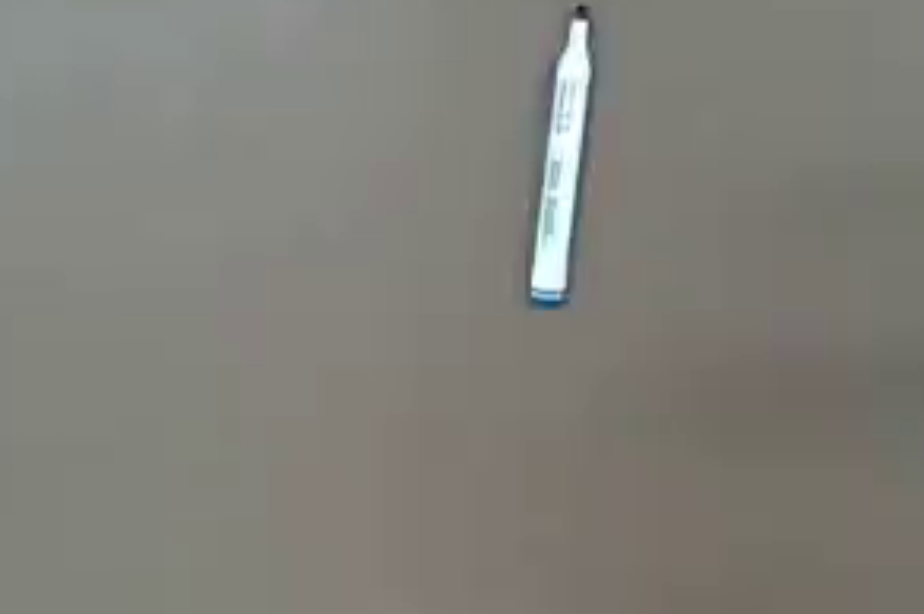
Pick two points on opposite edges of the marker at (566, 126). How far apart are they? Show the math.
True span ~ 13.7 cm
Edge pixels: (546, 306), (580, 7)
Span in the image = sqrt((580 - 546)**2 + (306 - 7)**2) = 301 px
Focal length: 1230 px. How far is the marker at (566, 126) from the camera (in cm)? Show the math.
Distance = focal length * true span / span in the image = 1230 * 13.7 / 301 = 56.0 cm
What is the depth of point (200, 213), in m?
0.578
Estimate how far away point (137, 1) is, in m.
0.560
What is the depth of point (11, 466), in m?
0.604
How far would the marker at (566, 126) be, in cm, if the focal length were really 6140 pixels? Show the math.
Distance = focal length * true span / span in the image = 6140 * 13.7 / 301 = 279.5 cm
